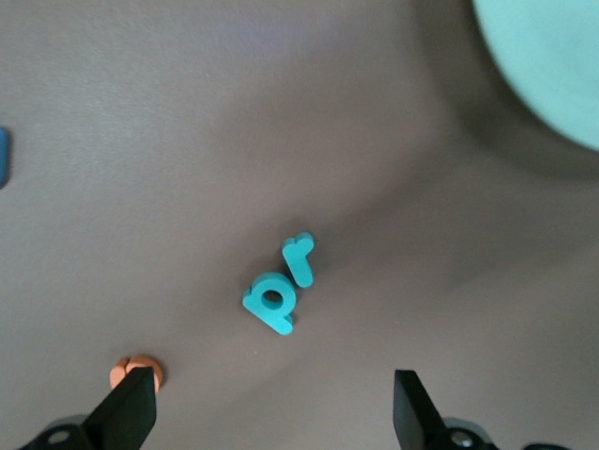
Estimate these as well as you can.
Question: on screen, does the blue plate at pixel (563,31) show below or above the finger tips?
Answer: above

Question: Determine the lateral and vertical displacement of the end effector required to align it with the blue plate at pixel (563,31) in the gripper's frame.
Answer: right by 12.6 cm and up by 14.5 cm

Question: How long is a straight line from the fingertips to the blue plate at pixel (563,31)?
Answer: 19.5 cm

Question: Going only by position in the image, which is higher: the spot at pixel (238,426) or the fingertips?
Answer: the fingertips

